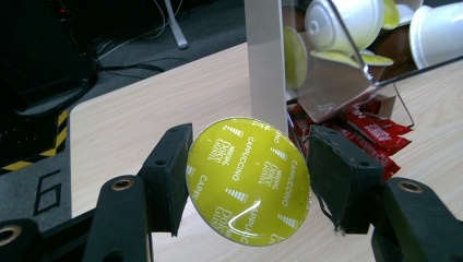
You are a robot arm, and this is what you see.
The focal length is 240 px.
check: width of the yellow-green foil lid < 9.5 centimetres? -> yes
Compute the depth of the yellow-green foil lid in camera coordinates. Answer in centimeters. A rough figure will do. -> around 9 centimetres
